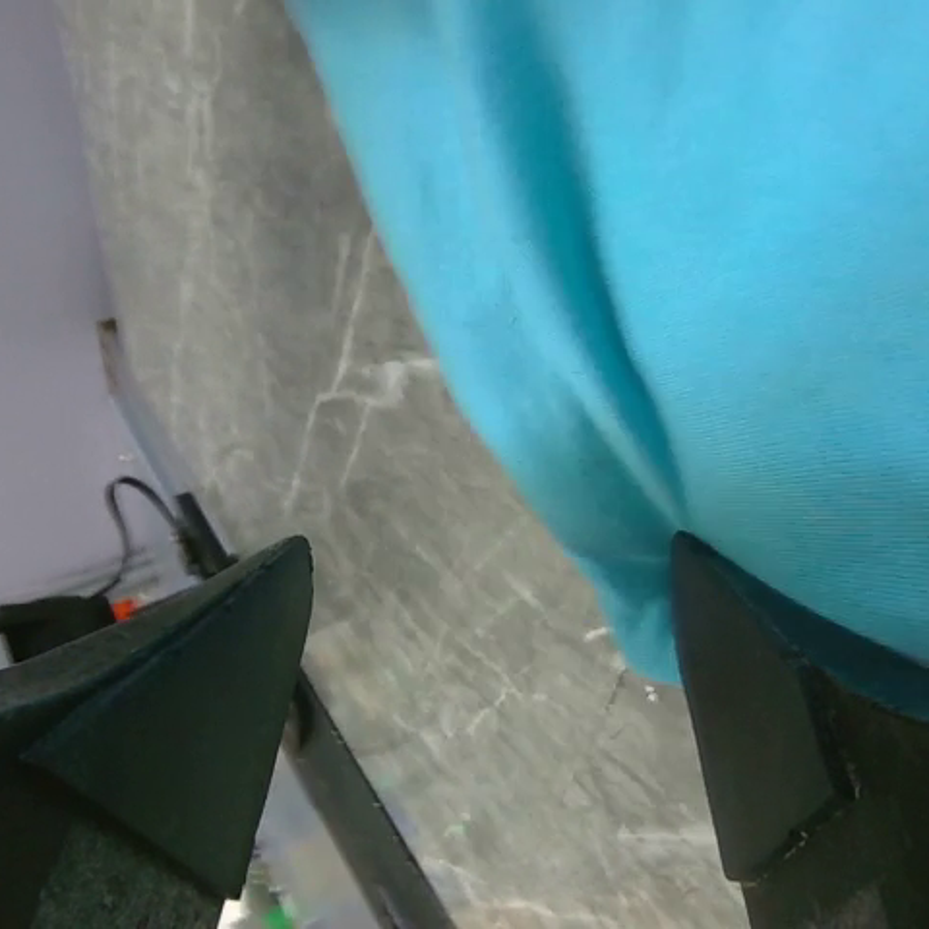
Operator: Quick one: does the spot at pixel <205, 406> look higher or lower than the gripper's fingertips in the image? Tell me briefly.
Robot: The spot at pixel <205, 406> is higher in the image.
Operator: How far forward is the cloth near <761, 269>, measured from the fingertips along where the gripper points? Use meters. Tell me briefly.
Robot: The along-axis distance from the fingertips to the cloth near <761, 269> works out to 0.013 m.
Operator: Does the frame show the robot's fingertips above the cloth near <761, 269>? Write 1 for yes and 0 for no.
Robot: 0.
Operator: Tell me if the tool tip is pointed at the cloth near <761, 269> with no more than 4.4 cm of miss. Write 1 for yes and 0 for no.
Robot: 0
